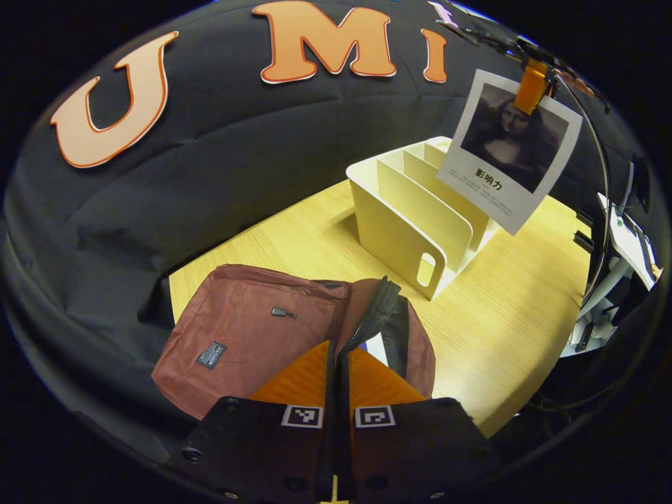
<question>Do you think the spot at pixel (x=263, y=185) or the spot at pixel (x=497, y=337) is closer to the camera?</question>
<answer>the spot at pixel (x=497, y=337)</answer>
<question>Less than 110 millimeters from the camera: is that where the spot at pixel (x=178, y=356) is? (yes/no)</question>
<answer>no</answer>
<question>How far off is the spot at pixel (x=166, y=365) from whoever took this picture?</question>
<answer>around 199 millimeters</answer>
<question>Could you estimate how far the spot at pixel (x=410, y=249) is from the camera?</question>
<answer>around 341 millimeters</answer>
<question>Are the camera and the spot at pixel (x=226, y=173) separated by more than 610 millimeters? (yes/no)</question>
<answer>no</answer>
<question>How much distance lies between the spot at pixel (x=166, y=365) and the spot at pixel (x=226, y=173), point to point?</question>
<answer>around 426 millimeters</answer>
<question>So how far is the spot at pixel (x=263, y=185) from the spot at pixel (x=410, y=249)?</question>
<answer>around 381 millimeters</answer>
